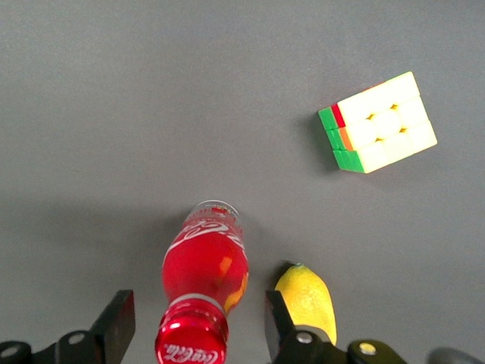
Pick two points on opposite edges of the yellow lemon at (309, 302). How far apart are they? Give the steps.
True size ≈ 5.7 cm
Endpoints: (290, 267), (324, 330)
Size in the image = √((324 − 290)² + (330 − 267)²) = 72 px
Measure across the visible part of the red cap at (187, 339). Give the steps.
True size ≈ 2.6 cm
Endpoints: (157, 337), (225, 343)
Size in the image = √((225 − 157)² + (343 − 337)²) = 68 px
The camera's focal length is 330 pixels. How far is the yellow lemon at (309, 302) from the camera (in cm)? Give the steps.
Distance from the camera = focal length × true size ÷ size in the image = 330 × 5.7 ÷ 72 = 26.1 cm
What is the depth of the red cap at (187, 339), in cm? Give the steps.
Distance from the camera = focal length × true size ÷ size in the image = 330 × 2.6 ÷ 68 = 12.6 cm
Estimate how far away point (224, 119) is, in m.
0.293
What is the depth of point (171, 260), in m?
0.164
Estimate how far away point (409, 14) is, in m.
0.277
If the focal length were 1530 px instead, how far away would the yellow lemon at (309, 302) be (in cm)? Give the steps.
Distance from the camera = focal length × true size ÷ size in the image = 1530 × 5.7 ÷ 72 = 121.1 cm
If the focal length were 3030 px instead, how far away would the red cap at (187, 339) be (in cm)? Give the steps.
Distance from the camera = focal length × true size ÷ size in the image = 3030 × 2.6 ÷ 68 = 115.9 cm
